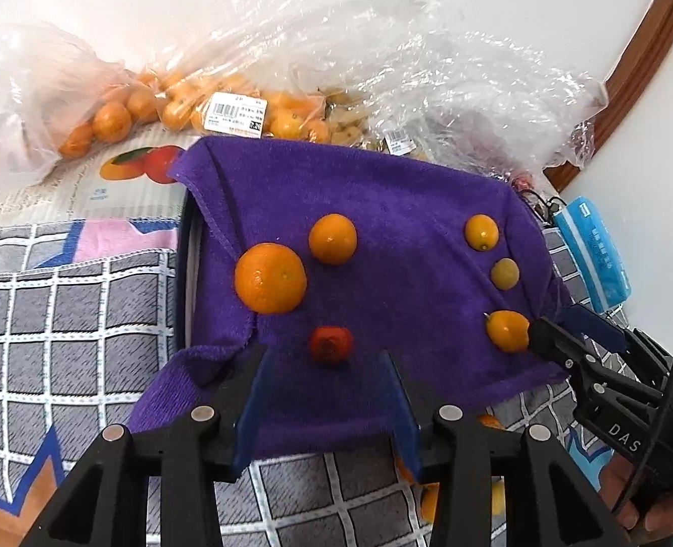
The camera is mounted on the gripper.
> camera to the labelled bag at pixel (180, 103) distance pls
23.0 centimetres
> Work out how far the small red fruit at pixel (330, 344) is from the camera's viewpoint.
16.5 centimetres
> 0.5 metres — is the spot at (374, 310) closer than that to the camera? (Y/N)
Y
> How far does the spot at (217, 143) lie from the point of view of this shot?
20.1 centimetres
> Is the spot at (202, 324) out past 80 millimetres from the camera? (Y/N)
Y
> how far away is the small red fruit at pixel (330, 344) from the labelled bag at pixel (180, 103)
25.1 centimetres
